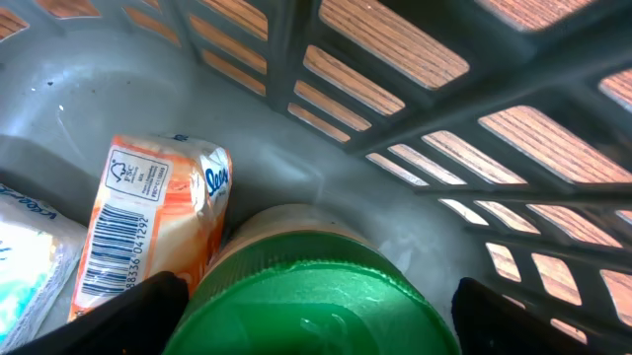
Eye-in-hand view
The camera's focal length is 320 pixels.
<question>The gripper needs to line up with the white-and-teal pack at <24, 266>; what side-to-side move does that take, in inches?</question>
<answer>left 3.9 in</answer>
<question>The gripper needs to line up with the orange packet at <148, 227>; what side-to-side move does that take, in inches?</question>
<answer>left 1.8 in</answer>
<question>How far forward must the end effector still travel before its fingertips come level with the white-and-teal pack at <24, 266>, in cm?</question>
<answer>1.4 cm</answer>
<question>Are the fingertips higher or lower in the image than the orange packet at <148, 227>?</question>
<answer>lower</answer>
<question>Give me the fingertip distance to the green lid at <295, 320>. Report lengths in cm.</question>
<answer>3.6 cm</answer>
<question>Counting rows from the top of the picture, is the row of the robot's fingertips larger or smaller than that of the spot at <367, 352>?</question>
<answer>smaller</answer>
